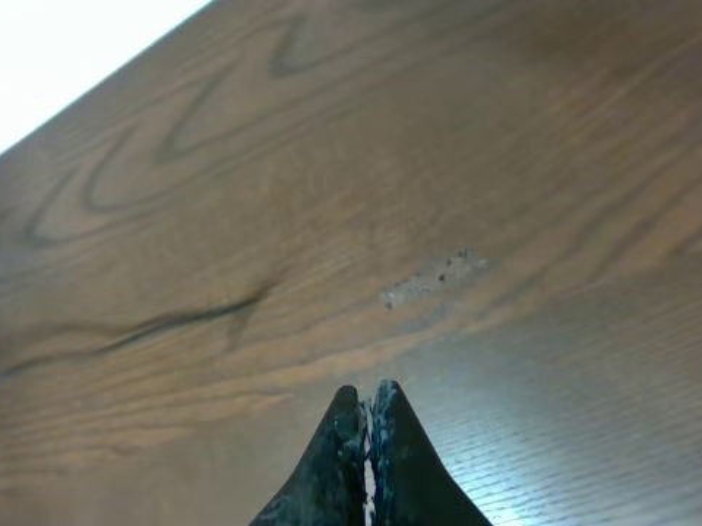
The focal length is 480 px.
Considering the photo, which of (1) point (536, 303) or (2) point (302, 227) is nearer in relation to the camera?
(1) point (536, 303)

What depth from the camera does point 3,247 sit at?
20.38 inches

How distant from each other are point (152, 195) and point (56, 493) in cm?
31.8

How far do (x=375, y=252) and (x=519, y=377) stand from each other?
136 millimetres

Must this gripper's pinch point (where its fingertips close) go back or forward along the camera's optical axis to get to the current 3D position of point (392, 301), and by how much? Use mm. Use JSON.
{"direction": "forward", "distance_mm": 262}

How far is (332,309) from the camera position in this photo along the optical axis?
0.375 m

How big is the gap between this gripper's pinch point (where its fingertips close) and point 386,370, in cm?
26.8

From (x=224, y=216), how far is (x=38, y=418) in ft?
0.995

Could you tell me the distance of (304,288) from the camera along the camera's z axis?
38.4 cm

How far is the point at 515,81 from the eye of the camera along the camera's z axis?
329mm

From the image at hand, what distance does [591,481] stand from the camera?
1.000 ft

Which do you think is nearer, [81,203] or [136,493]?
[136,493]

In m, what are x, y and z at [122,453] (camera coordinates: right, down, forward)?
(-0.216, 0.180, 0.449)

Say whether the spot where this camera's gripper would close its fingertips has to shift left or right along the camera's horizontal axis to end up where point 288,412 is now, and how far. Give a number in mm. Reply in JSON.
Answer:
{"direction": "left", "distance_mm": 51}

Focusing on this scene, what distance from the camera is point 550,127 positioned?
32.0cm

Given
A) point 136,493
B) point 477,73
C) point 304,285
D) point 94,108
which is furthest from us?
point 94,108

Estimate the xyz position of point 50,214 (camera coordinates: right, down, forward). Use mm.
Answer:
(-312, -51, 493)

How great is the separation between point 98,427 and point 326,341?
10.25 inches

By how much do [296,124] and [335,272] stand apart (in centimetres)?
12.7

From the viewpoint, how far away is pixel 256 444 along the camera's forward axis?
0.396 meters

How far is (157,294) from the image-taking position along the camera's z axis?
1.439 ft

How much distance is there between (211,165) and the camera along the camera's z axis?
0.421m

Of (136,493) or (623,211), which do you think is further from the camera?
(136,493)

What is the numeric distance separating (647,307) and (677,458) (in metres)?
0.094

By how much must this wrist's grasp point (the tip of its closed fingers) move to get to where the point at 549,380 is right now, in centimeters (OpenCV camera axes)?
(13.2, 4.5, 22.1)

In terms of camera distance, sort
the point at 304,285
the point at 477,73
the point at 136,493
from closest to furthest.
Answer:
the point at 477,73, the point at 304,285, the point at 136,493

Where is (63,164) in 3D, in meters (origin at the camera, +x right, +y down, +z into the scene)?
(-0.296, -0.102, 0.488)
